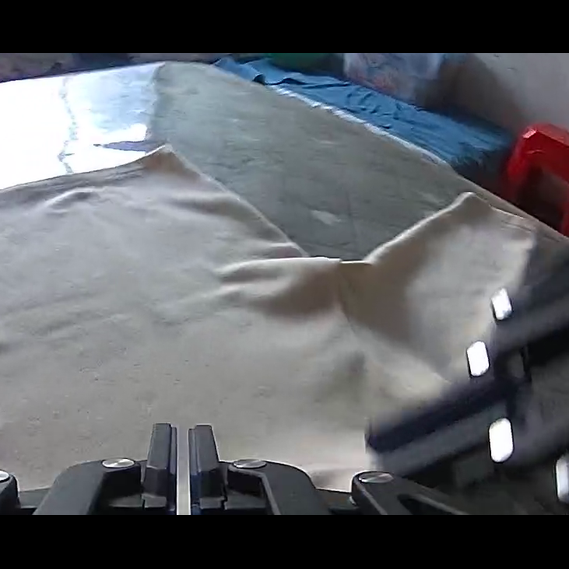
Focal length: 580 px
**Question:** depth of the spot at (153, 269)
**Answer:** About 319 millimetres.

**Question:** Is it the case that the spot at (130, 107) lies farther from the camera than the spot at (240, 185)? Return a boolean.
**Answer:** True

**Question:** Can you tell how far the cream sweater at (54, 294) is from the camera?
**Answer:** About 283 millimetres.

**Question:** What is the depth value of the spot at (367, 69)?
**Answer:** About 2130 millimetres.

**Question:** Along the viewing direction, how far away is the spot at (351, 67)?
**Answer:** About 2178 millimetres.

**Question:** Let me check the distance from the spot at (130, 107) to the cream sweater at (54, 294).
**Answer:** About 355 millimetres.

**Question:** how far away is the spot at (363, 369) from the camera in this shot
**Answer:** About 277 millimetres.

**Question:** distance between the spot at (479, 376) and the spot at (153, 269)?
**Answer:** About 197 millimetres.

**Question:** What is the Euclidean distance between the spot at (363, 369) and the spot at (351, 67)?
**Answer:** About 2115 millimetres.

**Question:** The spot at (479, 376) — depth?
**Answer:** About 186 millimetres.

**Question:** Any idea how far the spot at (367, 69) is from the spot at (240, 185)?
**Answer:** About 1875 millimetres.

